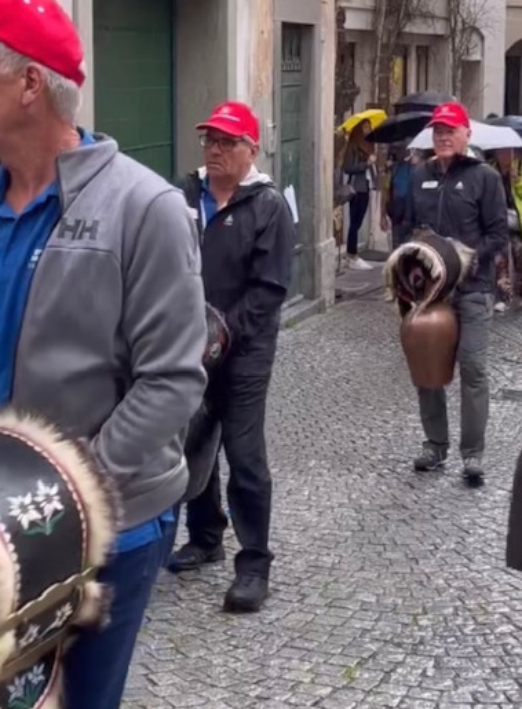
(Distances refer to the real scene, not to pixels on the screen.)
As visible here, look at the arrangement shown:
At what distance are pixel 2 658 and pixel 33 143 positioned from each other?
928 millimetres

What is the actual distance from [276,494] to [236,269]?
1.94 metres

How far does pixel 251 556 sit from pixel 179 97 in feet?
24.9

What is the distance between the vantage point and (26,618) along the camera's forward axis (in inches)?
106

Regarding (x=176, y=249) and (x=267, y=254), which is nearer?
(x=176, y=249)

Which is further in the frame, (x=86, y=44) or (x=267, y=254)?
(x=86, y=44)

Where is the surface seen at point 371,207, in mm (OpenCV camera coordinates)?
(1349, -1801, 21732)

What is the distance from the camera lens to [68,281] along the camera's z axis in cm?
301

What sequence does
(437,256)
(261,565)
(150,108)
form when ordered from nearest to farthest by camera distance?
(261,565), (437,256), (150,108)

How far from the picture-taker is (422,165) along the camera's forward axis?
9.01 meters

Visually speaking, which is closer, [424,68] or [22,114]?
[22,114]

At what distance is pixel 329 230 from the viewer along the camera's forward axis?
16464 mm

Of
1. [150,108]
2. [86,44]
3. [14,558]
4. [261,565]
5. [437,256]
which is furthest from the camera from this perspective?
[150,108]

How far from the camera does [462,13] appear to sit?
2394 cm

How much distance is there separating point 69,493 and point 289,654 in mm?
3074

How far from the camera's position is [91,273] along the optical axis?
3.01 metres

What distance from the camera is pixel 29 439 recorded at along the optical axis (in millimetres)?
2833

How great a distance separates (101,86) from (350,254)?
8771 millimetres

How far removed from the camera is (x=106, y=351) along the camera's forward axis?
305 cm

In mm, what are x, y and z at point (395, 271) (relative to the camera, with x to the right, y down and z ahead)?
(628, -384, 8254)

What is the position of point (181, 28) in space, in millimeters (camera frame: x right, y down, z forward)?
(-597, -2441, 13355)

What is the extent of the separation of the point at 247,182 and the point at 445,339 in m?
1.88

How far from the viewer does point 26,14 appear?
9.93 ft
